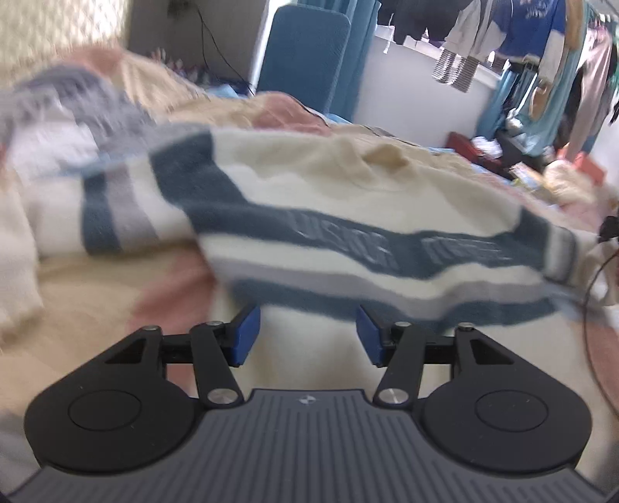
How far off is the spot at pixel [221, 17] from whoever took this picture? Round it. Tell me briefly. Depth: 96 cm.
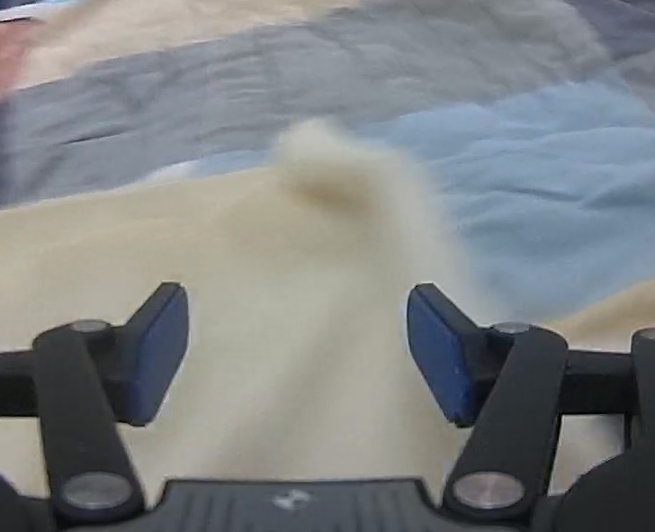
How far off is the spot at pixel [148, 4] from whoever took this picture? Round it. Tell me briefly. Depth: 56 cm.
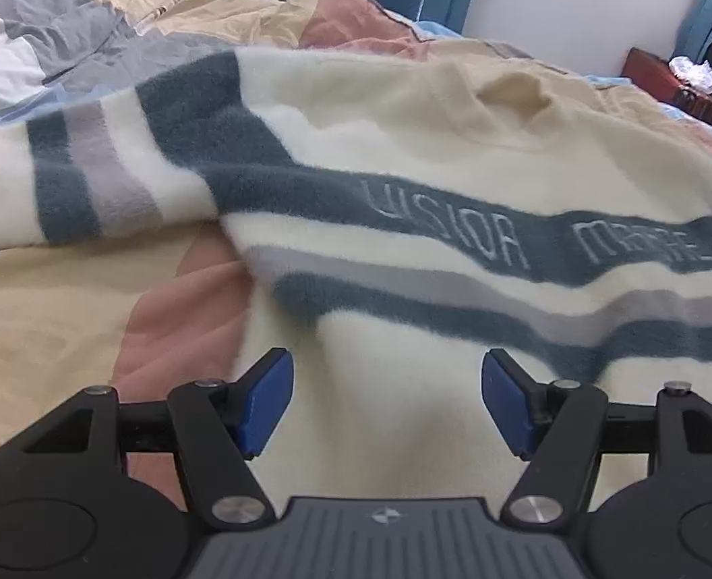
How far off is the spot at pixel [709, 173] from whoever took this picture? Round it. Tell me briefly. Depth: 40 cm.
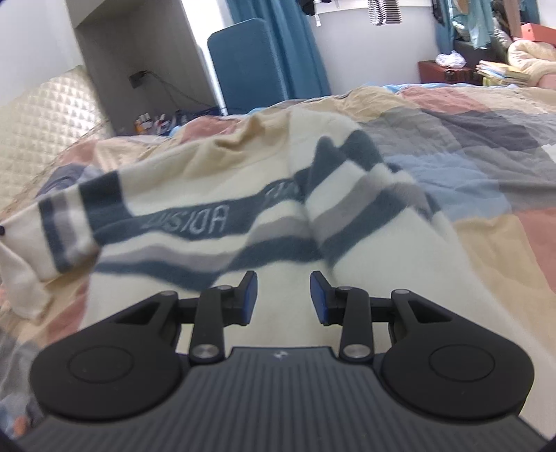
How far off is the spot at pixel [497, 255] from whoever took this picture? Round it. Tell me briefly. Depth: 18 cm.
